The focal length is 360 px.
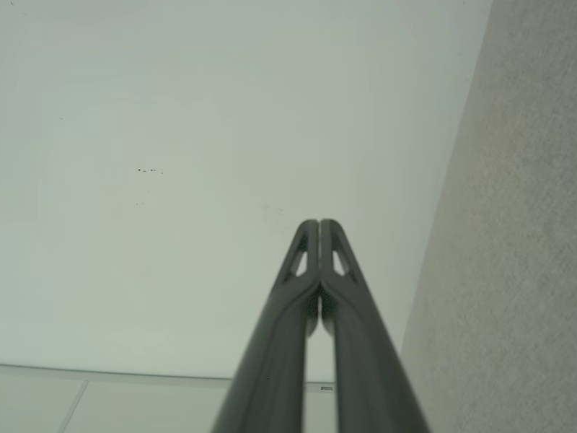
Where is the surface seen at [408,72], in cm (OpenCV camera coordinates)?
(18.1, -21.8, 51.4)

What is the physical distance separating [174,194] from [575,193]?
651 millimetres

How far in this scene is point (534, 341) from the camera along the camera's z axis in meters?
0.214

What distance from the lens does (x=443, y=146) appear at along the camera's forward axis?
57.8 cm

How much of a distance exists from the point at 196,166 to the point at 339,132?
27.0cm

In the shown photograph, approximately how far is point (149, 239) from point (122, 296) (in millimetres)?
226

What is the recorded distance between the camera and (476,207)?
11.90 inches

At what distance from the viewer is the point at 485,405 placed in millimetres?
278

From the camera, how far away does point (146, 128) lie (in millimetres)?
624

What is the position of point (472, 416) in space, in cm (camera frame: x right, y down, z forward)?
(16.4, 17.9, 30.2)

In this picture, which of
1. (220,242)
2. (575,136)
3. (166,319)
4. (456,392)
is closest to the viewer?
(575,136)

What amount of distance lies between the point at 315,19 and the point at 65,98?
1.423 ft

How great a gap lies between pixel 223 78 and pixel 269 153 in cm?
14.4

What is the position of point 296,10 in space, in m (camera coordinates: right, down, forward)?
(0.011, -0.289, 0.485)

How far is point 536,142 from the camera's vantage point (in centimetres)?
21.4

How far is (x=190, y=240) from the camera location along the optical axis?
778 millimetres

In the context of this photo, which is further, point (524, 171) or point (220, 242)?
point (220, 242)

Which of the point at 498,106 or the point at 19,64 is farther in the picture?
the point at 19,64

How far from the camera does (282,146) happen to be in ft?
2.031

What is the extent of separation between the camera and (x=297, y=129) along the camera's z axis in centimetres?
59.5

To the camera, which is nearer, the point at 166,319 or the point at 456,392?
the point at 456,392

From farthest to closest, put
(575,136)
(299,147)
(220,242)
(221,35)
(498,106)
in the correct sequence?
(220,242), (299,147), (221,35), (498,106), (575,136)

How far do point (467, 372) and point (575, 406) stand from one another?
0.466 feet
